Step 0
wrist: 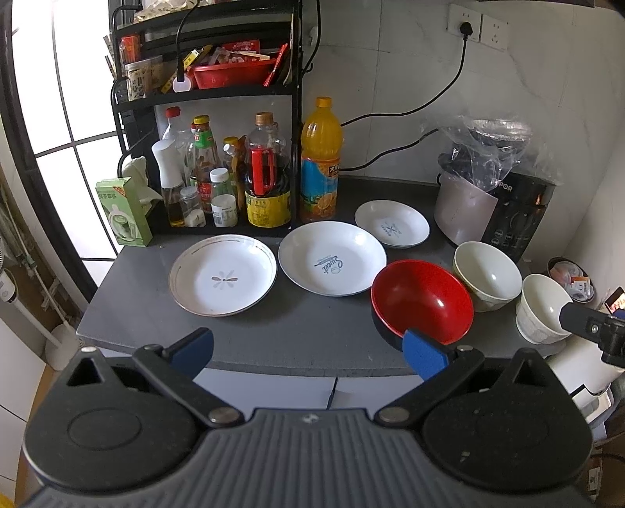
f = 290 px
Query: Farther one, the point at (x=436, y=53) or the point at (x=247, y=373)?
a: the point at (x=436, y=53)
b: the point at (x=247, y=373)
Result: a
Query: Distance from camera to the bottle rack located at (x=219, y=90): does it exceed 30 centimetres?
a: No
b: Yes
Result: b
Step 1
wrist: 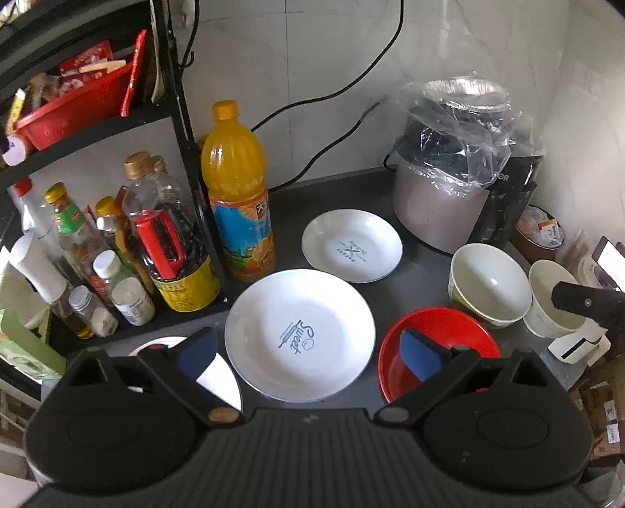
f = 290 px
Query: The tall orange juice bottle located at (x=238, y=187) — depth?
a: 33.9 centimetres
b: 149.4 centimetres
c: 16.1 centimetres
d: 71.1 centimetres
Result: a
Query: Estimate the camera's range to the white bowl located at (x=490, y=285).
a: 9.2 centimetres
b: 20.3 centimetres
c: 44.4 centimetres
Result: c
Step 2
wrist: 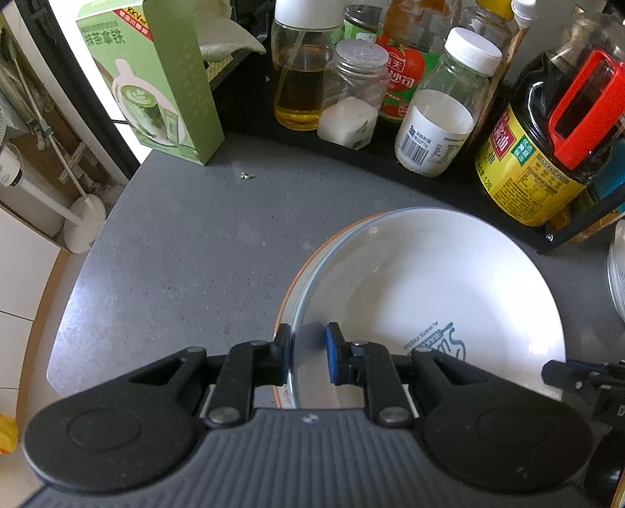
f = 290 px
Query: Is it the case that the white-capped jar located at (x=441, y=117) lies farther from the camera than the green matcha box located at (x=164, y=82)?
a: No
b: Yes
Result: b
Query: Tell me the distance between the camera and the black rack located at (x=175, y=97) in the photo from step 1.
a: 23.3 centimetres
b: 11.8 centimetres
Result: a
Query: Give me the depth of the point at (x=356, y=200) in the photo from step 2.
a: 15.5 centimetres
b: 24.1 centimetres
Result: b
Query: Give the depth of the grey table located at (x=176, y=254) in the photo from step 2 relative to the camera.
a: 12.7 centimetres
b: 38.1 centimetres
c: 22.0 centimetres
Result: c
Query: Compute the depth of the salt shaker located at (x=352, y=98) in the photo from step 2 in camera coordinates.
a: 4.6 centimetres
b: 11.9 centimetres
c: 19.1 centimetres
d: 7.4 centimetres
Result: c
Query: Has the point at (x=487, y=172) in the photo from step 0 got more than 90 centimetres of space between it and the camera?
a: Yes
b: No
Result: b
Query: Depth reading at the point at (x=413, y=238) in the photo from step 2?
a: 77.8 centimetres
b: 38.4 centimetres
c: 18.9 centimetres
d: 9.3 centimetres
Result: c
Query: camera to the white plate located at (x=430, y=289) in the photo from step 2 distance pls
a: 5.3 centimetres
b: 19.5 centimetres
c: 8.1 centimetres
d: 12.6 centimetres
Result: b
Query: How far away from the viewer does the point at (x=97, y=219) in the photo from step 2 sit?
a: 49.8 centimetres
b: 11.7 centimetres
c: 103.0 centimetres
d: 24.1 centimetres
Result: c
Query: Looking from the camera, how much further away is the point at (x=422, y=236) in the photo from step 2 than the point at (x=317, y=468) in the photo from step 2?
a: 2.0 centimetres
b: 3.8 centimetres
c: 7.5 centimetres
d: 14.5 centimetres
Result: d
